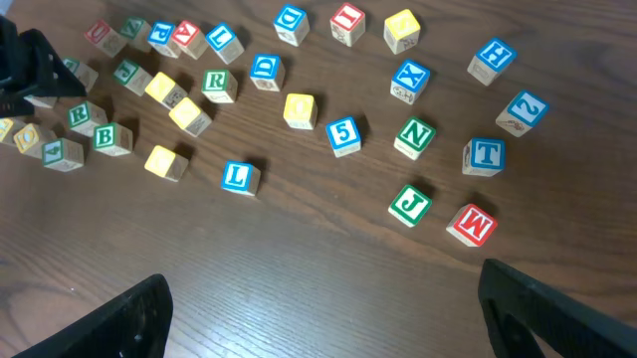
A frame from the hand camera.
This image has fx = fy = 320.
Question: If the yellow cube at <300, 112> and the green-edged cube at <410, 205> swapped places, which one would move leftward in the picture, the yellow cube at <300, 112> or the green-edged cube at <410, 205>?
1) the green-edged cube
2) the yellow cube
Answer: 1

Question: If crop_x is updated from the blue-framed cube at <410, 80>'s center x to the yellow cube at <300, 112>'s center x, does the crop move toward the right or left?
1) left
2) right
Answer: 1

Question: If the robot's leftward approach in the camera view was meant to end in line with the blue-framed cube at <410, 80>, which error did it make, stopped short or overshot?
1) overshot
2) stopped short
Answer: 1

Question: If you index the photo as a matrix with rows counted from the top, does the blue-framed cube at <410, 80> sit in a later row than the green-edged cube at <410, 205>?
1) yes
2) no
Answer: 2

